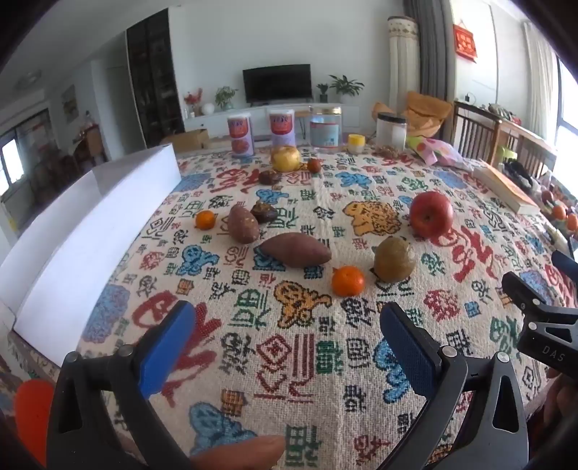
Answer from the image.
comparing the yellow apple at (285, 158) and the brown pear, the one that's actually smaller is the brown pear.
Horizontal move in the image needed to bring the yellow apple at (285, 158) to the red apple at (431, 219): right.
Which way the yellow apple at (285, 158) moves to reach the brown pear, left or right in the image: right.
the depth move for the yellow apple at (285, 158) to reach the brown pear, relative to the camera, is closer
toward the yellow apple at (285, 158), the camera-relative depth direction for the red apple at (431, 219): farther
